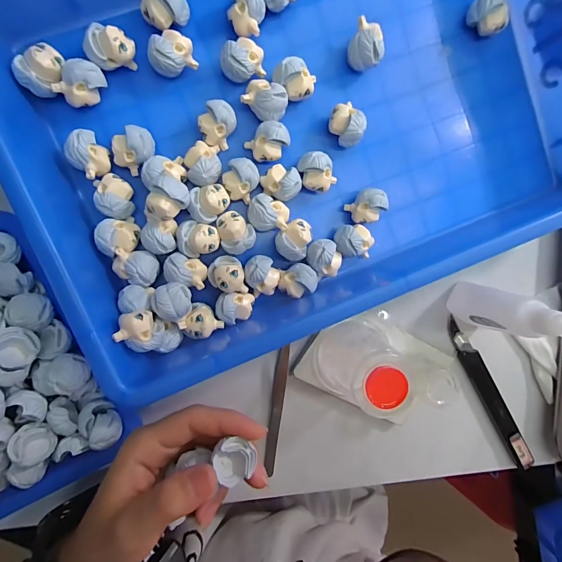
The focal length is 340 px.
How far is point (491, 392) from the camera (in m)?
0.28
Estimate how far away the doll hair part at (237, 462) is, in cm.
18.4
